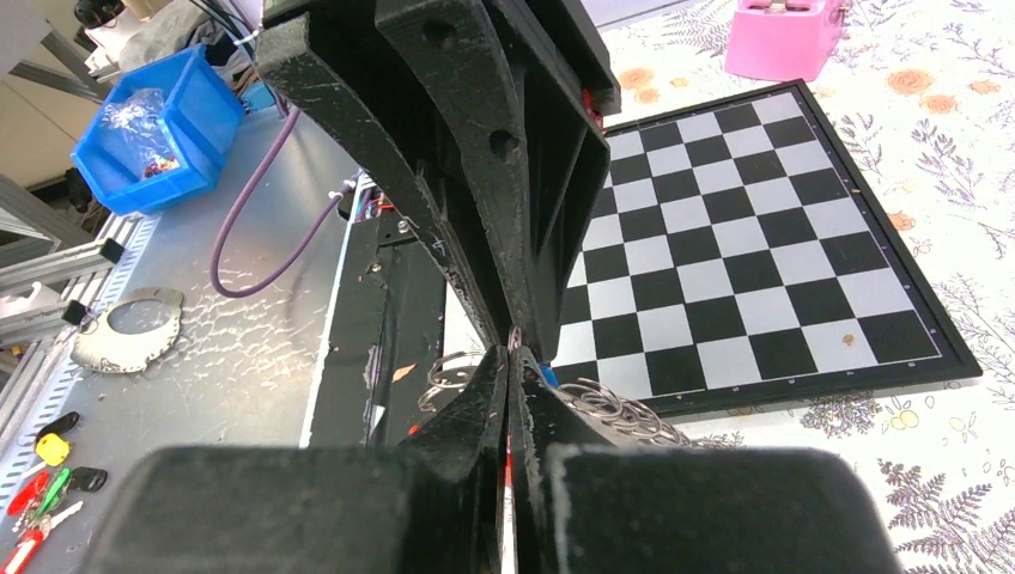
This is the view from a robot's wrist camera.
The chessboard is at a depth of 38.3 cm.
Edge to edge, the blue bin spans 24.1 cm.
